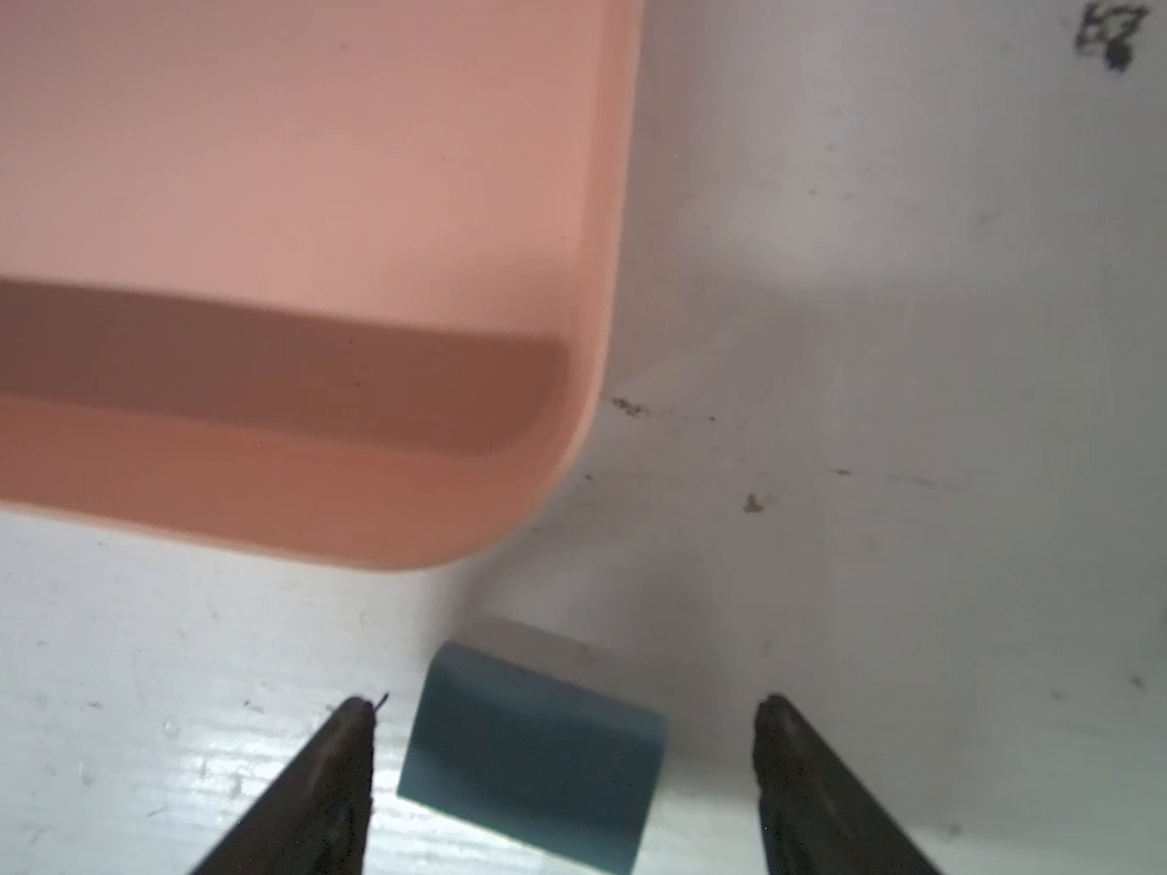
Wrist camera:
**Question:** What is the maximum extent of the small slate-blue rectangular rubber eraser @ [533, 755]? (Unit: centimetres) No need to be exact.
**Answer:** 4 cm.

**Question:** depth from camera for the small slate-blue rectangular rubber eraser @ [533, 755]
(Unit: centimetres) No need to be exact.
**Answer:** 10 cm.

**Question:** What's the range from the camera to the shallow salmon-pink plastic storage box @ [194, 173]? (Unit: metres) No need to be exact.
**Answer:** 0.11 m.

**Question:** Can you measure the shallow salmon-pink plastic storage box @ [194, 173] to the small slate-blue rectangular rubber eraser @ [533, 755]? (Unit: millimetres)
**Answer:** 122 mm.

